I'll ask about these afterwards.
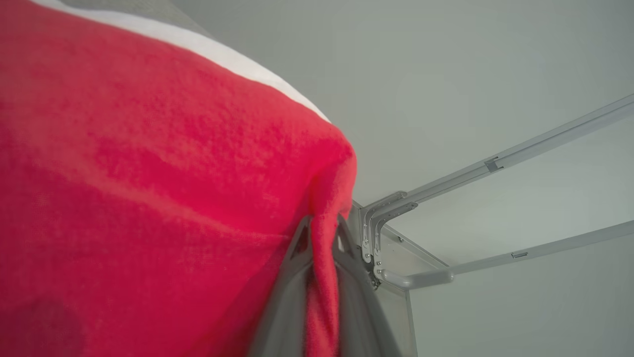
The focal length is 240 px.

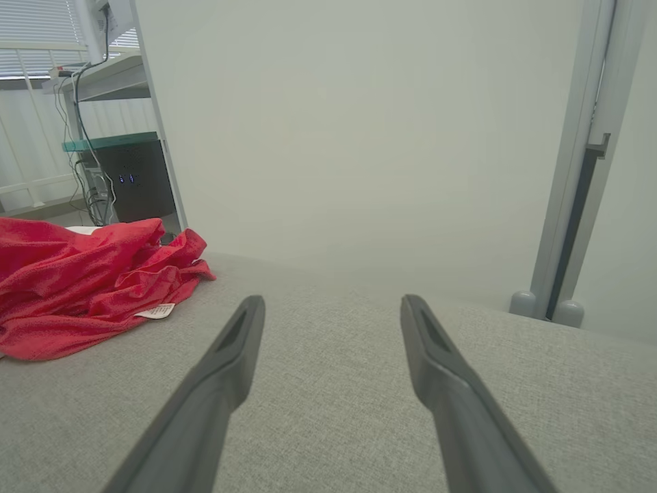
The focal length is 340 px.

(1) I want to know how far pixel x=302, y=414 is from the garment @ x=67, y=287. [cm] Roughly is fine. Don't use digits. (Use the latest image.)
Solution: twenty-four centimetres
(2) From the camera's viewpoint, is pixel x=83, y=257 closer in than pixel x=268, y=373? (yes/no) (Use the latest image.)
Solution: no
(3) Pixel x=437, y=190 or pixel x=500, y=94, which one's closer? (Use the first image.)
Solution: pixel x=500, y=94
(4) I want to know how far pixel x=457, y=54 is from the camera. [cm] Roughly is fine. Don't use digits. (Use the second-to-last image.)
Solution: forty-five centimetres
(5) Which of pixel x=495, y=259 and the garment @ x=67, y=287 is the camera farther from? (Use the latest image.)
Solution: pixel x=495, y=259
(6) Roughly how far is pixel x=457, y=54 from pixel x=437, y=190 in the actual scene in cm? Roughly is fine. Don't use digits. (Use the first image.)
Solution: thirty-nine centimetres
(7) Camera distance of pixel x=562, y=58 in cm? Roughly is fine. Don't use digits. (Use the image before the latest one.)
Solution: forty-four centimetres
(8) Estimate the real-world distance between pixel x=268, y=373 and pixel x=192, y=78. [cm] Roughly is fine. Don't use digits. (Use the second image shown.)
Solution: eighty-four centimetres
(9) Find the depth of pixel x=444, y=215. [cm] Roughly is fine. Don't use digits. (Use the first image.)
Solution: eighty-five centimetres
